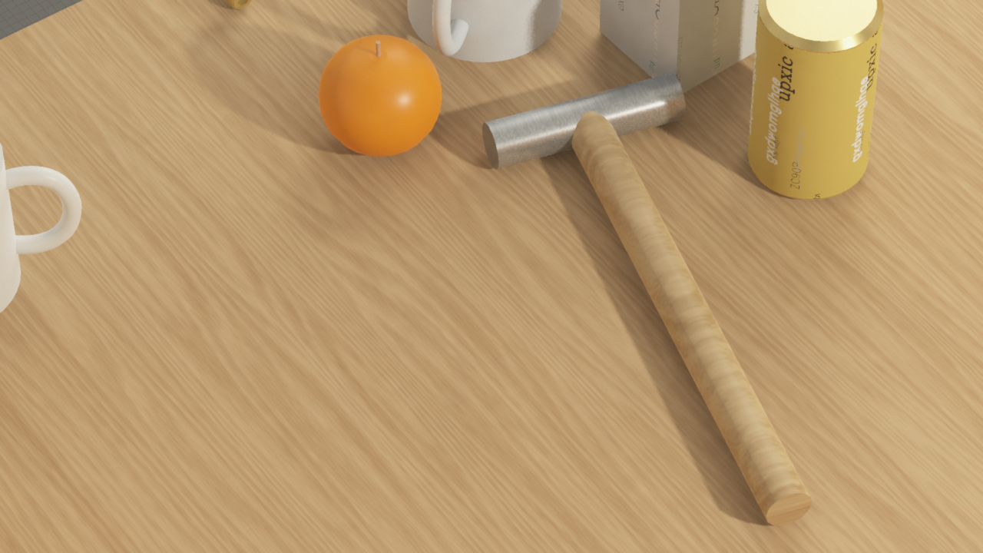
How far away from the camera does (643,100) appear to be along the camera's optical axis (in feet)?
6.648

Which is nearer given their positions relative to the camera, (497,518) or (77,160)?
(497,518)

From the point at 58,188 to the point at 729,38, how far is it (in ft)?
1.288

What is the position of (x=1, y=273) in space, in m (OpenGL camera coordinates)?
(-0.258, 0.001, -1.942)

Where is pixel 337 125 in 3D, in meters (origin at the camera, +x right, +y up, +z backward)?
(-0.084, 0.082, -2.002)

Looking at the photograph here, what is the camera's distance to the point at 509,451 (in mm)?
1896

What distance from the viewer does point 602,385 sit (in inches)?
75.78

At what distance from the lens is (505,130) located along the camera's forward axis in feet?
6.593

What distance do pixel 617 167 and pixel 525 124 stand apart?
2.32 inches

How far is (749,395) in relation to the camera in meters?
1.889

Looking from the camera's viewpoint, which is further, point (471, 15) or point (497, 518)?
point (471, 15)

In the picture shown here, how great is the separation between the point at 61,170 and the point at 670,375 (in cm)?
36.1

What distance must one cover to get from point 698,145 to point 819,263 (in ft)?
0.349

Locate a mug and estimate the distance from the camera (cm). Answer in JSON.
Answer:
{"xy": [35, 241], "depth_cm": 195.8}

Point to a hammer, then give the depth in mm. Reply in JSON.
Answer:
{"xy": [659, 264], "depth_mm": 1947}

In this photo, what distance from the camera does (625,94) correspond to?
2.027 m

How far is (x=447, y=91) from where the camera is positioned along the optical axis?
2.066 m

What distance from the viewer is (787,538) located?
1858 mm
